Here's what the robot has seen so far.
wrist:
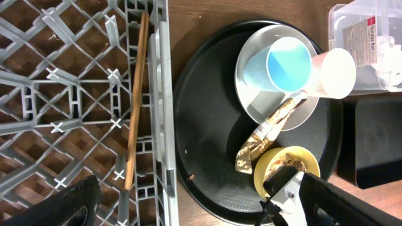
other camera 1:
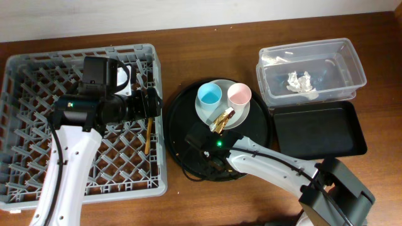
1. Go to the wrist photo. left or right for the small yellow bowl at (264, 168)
Right
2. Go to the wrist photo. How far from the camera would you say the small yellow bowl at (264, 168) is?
Approx. 336 millimeters
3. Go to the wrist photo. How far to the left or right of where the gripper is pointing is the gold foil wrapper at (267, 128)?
Right 110 millimeters
